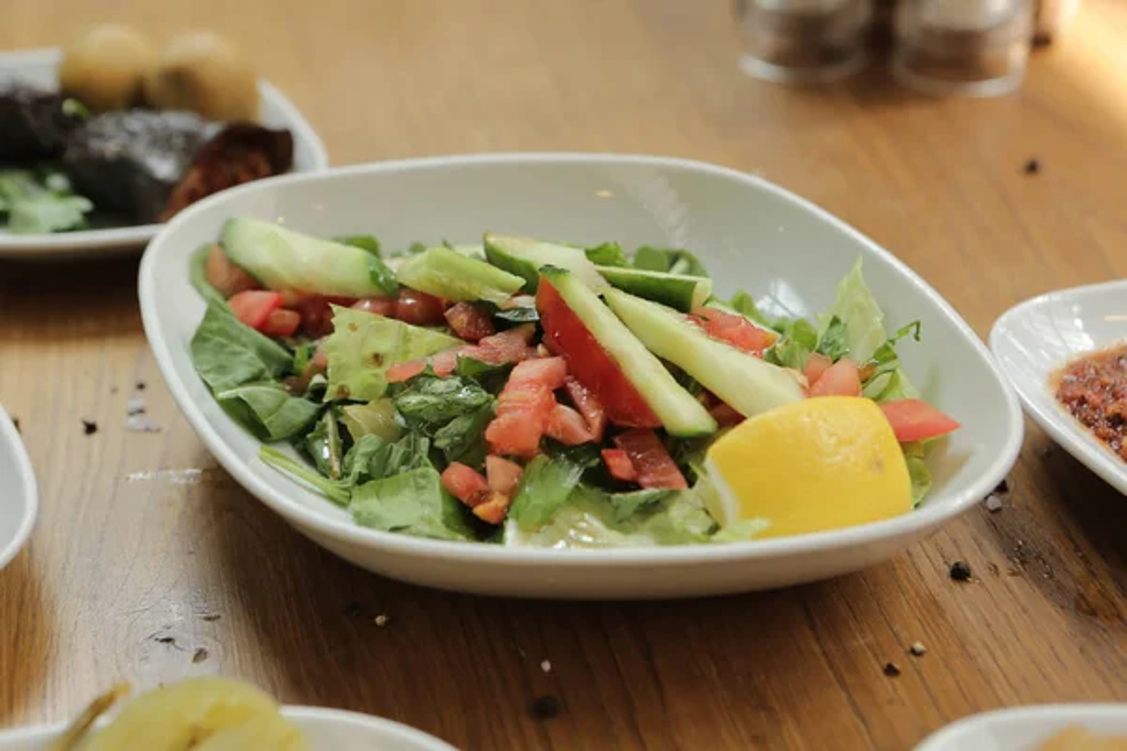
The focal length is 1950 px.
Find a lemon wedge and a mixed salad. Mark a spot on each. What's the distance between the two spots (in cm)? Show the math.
Lemon wedge: at (808, 468), depth: about 47.9 cm
Mixed salad: at (519, 382), depth: about 51.9 cm
Difference in the image plane: about 7.5 cm
Depth difference = 51.9 - 47.9 = 4.0 cm
Total distance = sqrt(difference in the image plane^2 + depth difference^2) = sqrt(7.5^2 + 4.0^2) = 8.5 cm
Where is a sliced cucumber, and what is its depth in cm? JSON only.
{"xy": [707, 357], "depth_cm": 51.7}
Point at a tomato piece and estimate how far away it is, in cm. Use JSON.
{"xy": [590, 361], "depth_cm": 52.0}
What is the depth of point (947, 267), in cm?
68.0
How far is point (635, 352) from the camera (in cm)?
51.7
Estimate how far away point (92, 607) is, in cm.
52.0
